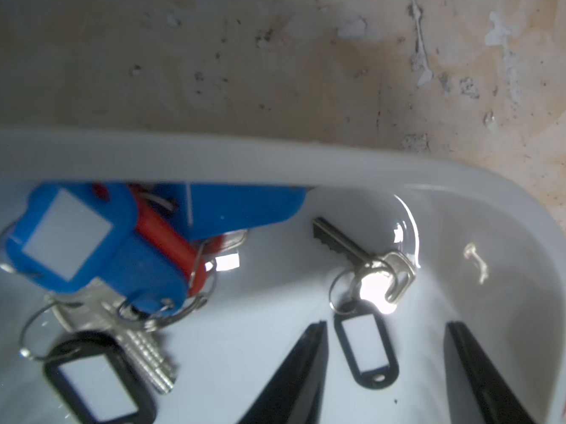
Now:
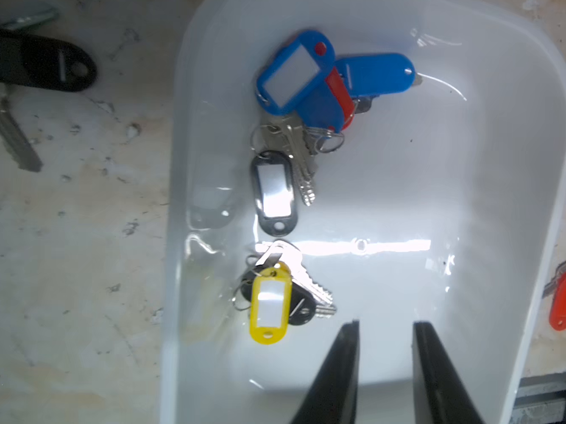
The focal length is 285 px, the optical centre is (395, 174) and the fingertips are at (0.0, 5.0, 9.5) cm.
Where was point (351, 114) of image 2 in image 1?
[196, 269]
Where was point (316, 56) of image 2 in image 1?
[98, 205]
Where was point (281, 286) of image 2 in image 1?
out of view
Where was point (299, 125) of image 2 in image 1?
[116, 295]
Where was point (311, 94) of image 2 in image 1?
[117, 254]
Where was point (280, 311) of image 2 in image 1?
out of view
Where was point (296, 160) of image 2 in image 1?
[126, 340]
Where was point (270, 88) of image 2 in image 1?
[37, 254]
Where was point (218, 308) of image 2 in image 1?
out of view
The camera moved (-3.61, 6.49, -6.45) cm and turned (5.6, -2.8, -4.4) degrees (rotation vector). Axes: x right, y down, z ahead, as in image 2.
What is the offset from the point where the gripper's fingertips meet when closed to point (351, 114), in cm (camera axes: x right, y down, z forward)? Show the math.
Same point in image 1: (196, 269)
Lens distortion: small
Corrected for the turn = (196, 269) rotated by (-5.6, 2.8, 4.4) degrees = (202, 282)
Disparity in y = 282 − 114 = 168 px
Pixels from centre = 282 − 174 = 108 px
Depth = (focal length × move down − pixels from centre × move ahead) ÷ disparity = (285 × 6.49 − 108 × (-6.45)) ÷ 168 = (1849.65 − (-696.6)) ÷ 168 = 2546.25 ÷ 168 = 15.2 cm
Right of the camera ≈ -2.3 cm
Down from the camera ≈ -3.0 cm
From the fingertips = (right, down, depth) − fingertips = (-2.3, -3.0, 15.2) − (0.0, 5.0, 9.5) = (-2.3, -8.0, 5.7) cm
Between the fingers? no
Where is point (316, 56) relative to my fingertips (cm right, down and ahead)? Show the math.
Same point in image 1: (98, 205)
Lens distortion: small
Corrected for the turn = (98, 205) rotated by (-5.6, 2.8, 4.4) degrees = (120, 210)
Disparity in x = 120 − 316 = -196 px
Pixels from centre = 120 − 395 = -275 px
Depth = (focal length × move right − pixels from centre × move ahead) ÷ disparity = (285 × (-3.61) − (-275) × (-6.45)) ÷ (-196) = (-1028.85 − 1773.75) ÷ (-196) = -2802.6 ÷ (-196) = 14.3 cm
Right of the camera ≈ -4.0 cm
Down from the camera ≈ -5.6 cm
From the fingertips = (right, down, depth) − fingertips = (-4.0, -5.6, 14.3) − (0.0, 5.0, 9.5) = (-4.0, -10.6, 4.8) cm
Between the fingers? no
